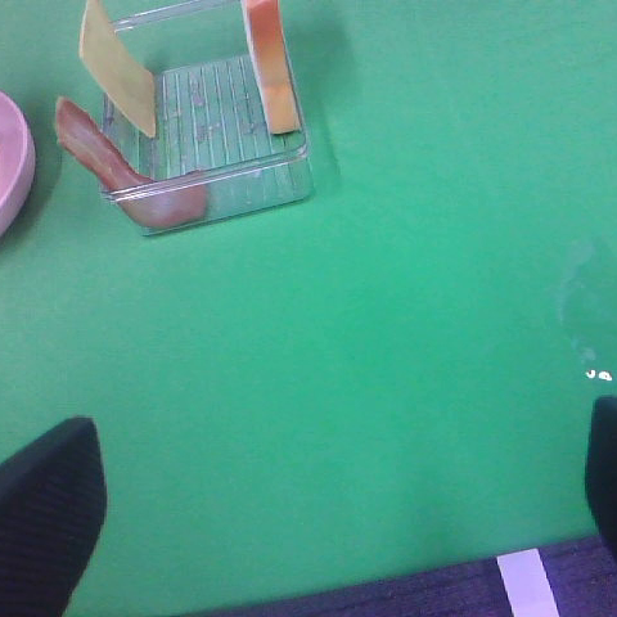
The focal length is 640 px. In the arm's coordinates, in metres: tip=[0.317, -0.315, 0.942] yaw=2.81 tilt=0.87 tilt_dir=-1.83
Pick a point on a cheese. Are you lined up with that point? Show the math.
Cheese: pixel (261, 28)
Where the gripper would land if lowered vertically: (361, 566)
Error right in the image ≈ -0.051 m
Error up in the image ≈ 0.293 m
Image right, in the arm's axes = (cos(yaw), sin(yaw)) = (cos(2.81), sin(2.81)) = (-0.946, 0.326)
Image up, in the arm's axes = (-sin(yaw), cos(yaw)) = (-0.326, -0.946)
Move = error right × image right + error up × image up = -0.051 × (-0.946, 0.326) + 0.293 × (-0.326, -0.946) = (-0.047, -0.294) m
Goal = tip + move = (0.317, -0.315) + (-0.047, -0.294) = (0.270, -0.609) m
Length of the move = √((-0.047)² + (-0.294)²) = 0.298 m
Lined up (within 0.02 m)? 0.298 ≥ 0.02, so no
